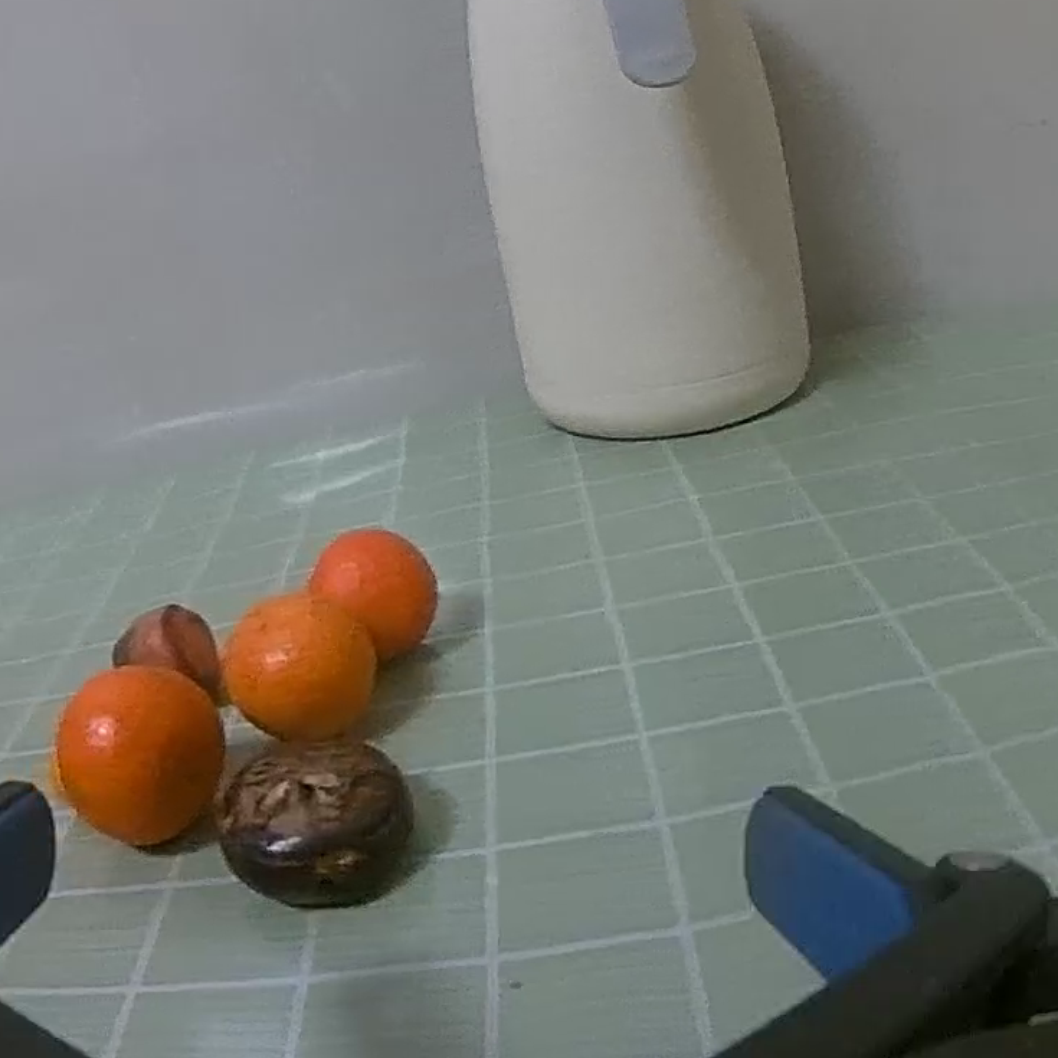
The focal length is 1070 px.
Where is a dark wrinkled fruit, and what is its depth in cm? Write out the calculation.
Location: (315, 821)
Edge pixels: (216, 832), (413, 819)
Apparent size = √((413 − 216)² + (832 − 819)²) = 197 px
True size ≈ 4.1 cm
Distance from the camera = focal length × true size ÷ apparent size = 1070 × 4.1 ÷ 197 = 22.3 cm
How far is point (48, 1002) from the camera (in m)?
0.202
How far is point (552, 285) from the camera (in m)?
0.422
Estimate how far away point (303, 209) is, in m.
0.532
